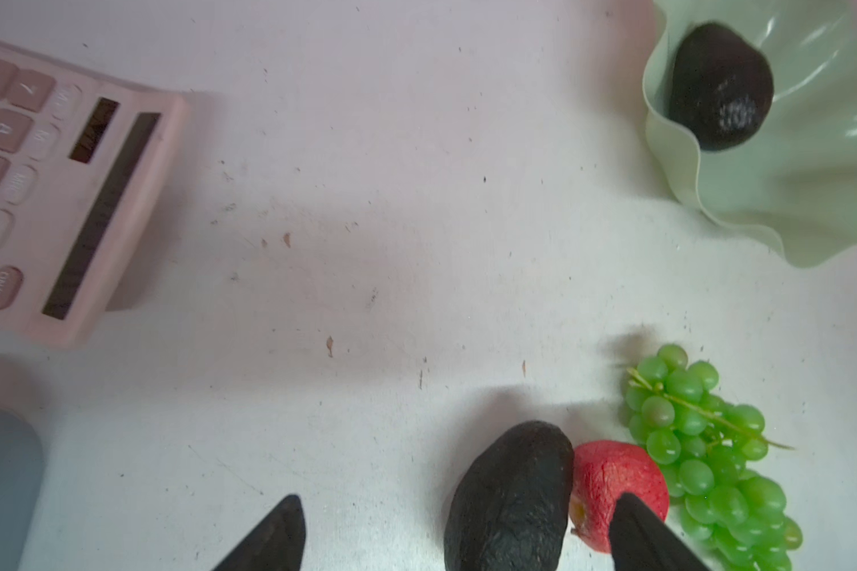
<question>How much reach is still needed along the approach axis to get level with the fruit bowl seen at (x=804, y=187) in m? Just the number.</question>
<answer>0.261</answer>
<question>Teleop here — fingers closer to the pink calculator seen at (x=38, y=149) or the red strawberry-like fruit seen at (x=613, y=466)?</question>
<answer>red strawberry-like fruit</answer>
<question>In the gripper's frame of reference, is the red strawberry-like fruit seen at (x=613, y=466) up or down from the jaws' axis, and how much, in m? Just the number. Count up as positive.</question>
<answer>-0.084</answer>
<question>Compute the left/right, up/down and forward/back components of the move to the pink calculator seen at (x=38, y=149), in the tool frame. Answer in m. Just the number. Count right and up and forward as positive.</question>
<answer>(-0.191, 0.067, 0.130)</answer>
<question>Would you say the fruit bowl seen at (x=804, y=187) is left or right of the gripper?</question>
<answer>right</answer>
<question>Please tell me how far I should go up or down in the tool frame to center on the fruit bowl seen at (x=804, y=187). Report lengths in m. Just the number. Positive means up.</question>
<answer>0.024</answer>
